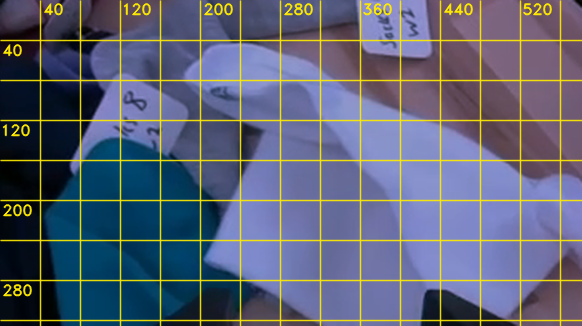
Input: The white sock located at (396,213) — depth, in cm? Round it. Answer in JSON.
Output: {"answer_cm": 18}
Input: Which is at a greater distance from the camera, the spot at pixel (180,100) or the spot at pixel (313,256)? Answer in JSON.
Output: {"answer": "spot at pixel (180,100)"}
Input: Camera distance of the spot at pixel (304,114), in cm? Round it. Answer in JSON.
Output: {"answer_cm": 21}
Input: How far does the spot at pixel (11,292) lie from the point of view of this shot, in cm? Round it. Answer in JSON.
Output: {"answer_cm": 20}
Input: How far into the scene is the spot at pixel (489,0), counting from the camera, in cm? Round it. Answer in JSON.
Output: {"answer_cm": 28}
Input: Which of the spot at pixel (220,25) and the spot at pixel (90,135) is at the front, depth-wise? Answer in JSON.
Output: {"answer": "spot at pixel (90,135)"}
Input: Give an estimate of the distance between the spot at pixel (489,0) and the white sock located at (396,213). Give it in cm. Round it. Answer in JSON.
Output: {"answer_cm": 15}
